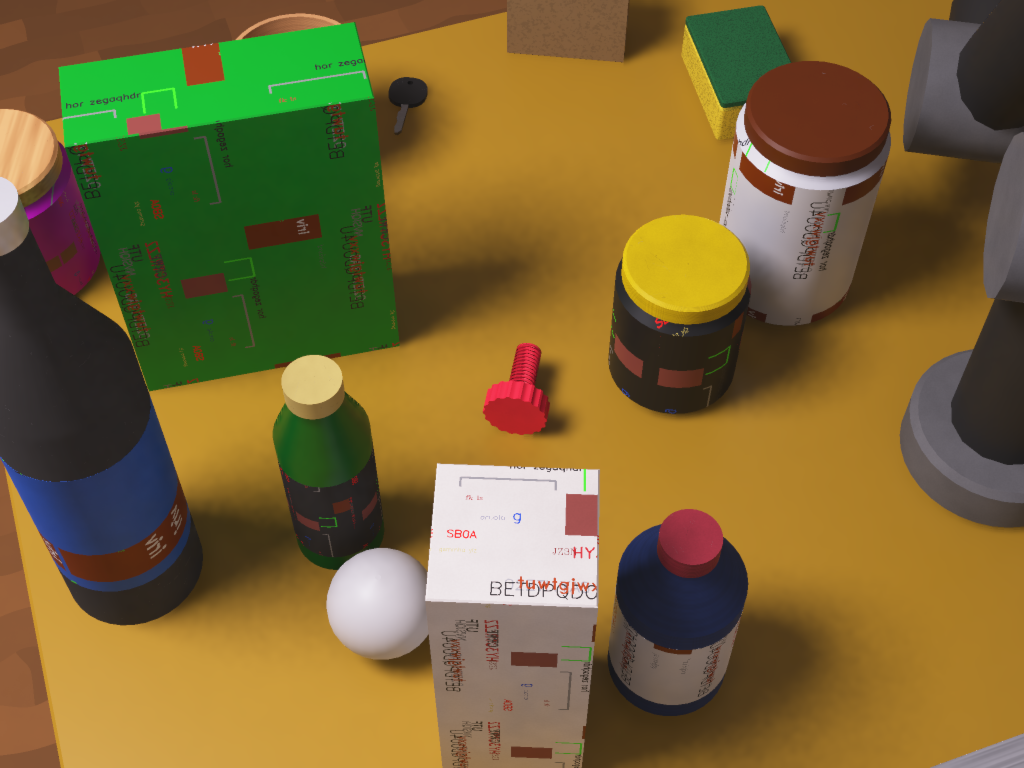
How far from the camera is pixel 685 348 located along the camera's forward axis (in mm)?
838

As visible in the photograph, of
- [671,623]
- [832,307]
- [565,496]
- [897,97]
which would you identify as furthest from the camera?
[897,97]

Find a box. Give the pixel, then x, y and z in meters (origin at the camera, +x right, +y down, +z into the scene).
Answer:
(513,613), at (0.001, 0.096, 0.620)

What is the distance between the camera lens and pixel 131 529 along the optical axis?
744 millimetres

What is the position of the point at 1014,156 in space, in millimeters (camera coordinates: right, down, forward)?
(245, -111, 722)

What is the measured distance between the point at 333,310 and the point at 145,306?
0.110 metres

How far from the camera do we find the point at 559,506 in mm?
640

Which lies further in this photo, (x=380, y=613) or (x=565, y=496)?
(x=380, y=613)

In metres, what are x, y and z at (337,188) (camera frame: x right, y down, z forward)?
(-0.094, -0.106, 0.803)

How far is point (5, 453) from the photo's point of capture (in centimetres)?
68.7

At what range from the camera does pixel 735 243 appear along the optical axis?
84.2 centimetres

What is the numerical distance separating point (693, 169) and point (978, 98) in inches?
8.30

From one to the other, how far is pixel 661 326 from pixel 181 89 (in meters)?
0.288

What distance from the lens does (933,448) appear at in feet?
2.764

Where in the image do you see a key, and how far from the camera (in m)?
(406, 97), 1.052 m

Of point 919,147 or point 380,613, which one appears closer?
point 380,613

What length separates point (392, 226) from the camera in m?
0.986

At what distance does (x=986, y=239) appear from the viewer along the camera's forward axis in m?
0.760

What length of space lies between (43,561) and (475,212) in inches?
14.08
